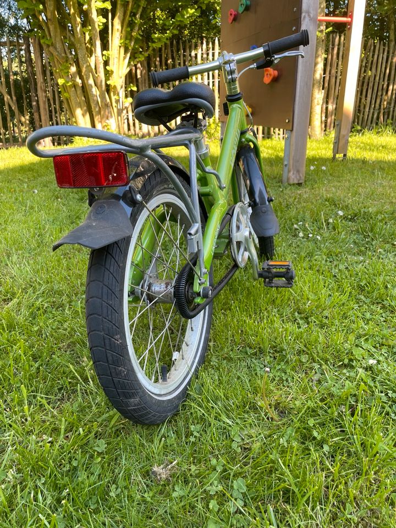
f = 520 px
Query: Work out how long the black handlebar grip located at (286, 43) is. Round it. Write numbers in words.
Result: eleven centimetres
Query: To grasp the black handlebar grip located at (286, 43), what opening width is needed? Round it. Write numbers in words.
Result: three centimetres
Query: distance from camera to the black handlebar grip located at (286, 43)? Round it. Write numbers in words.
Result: one hundred twenty-five centimetres
